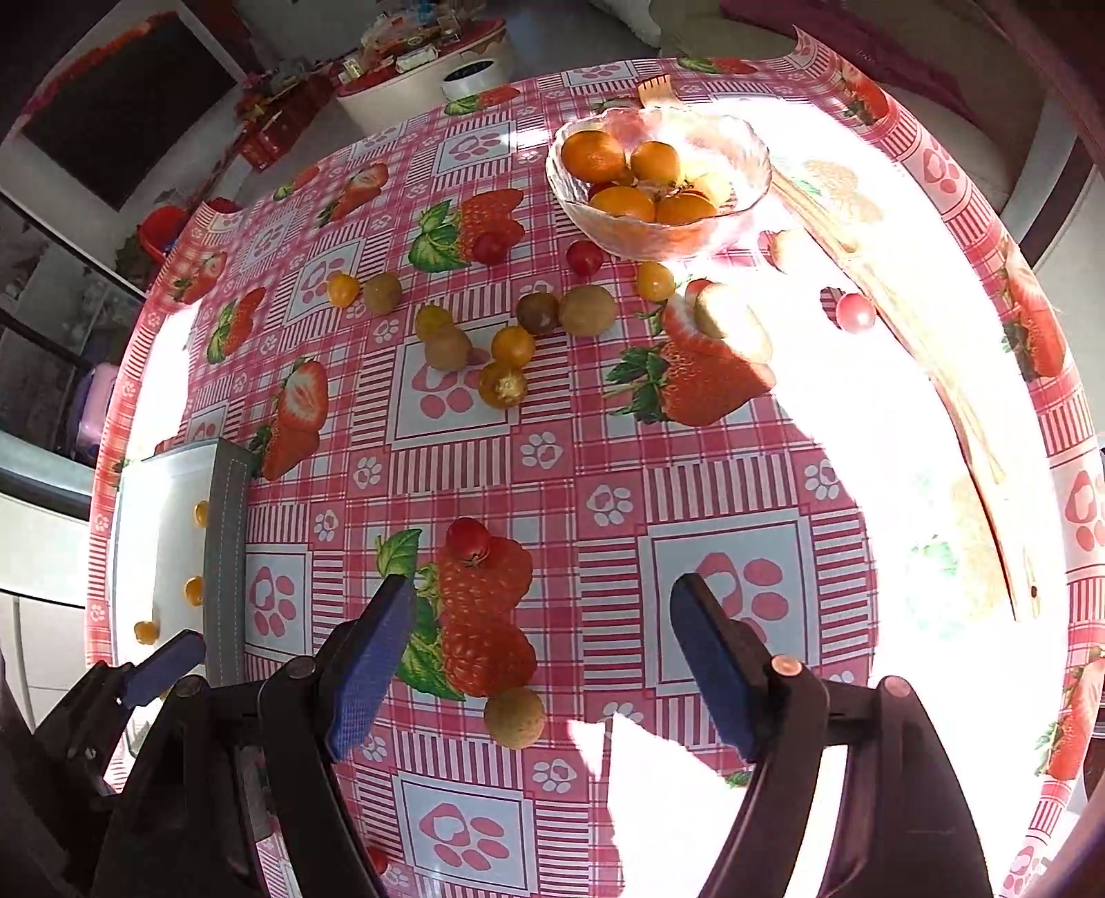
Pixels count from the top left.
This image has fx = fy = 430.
1. From the brown fruit at (588, 310), how far is the red tomato at (466, 537)? Report lengths in centimeters.
Around 11.5 cm
2. The brown fruit at (588, 310): how wide? Report lengths in centimeters.
Around 2.6 cm
3. I'd like to know the width of the red tomato at (466, 537). Report lengths in centimeters.
Around 2.0 cm
